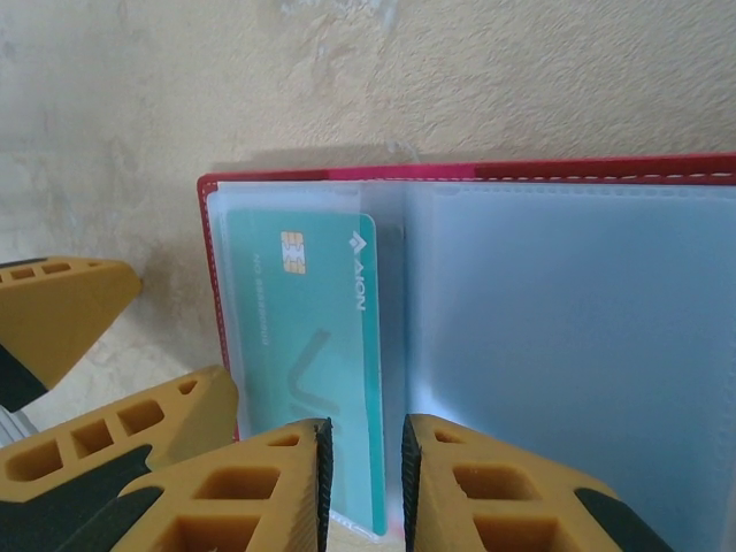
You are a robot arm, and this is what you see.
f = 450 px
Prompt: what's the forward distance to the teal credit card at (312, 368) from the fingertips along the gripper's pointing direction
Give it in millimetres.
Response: 31mm in the pointing direction.

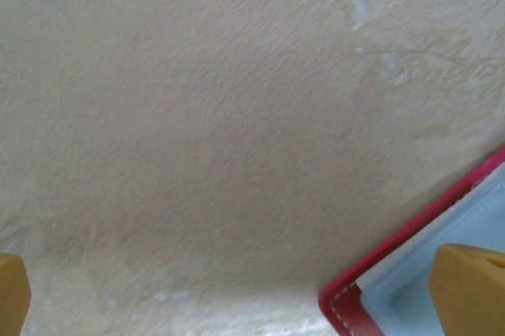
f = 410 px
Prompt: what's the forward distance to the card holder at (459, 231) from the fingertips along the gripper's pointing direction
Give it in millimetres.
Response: 24mm in the pointing direction.

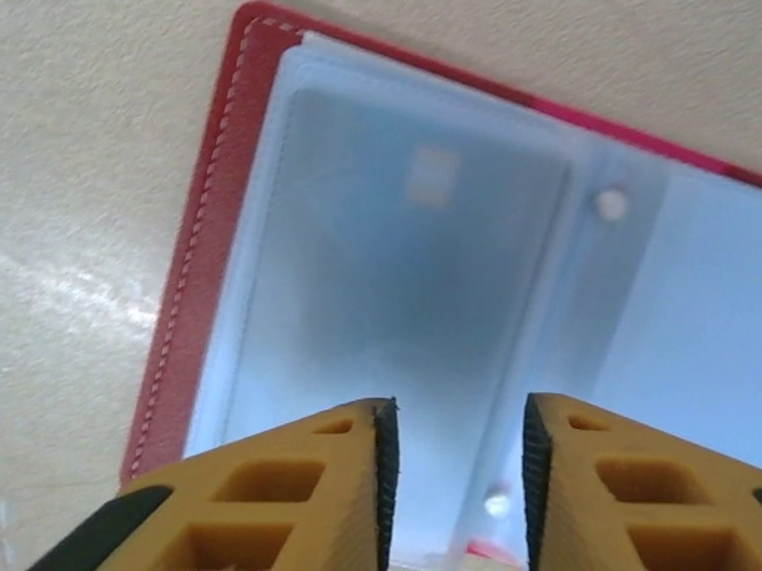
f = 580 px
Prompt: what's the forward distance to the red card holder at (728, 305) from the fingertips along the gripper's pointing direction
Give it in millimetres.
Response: 40mm in the pointing direction.

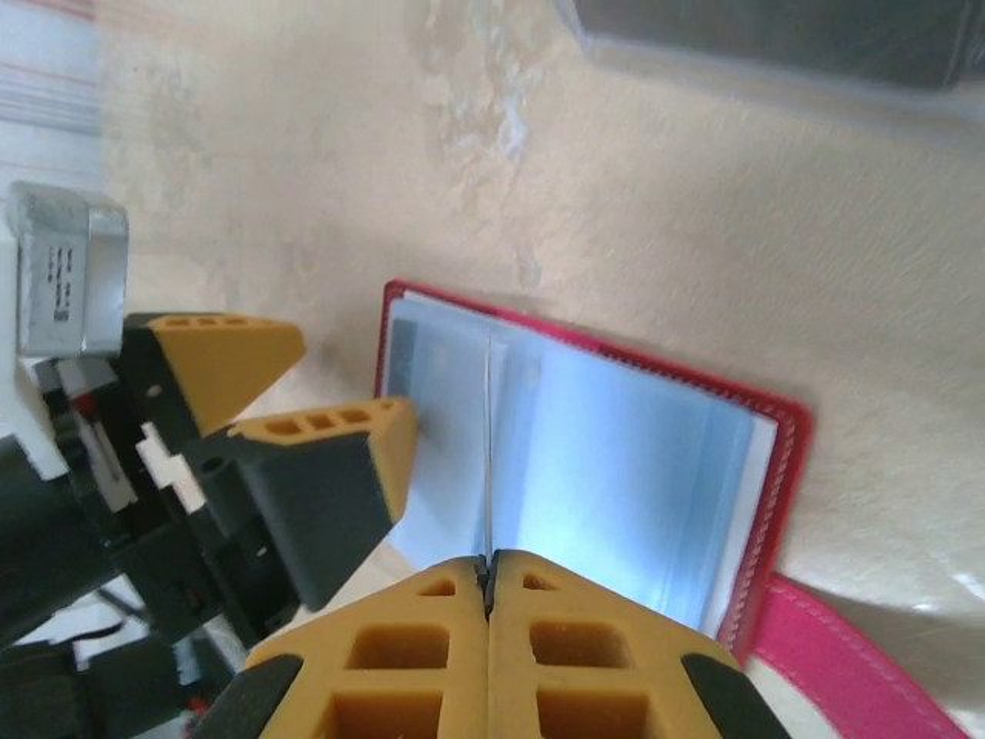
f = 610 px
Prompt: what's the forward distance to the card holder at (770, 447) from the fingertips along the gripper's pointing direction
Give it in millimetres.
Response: 48mm in the pointing direction.

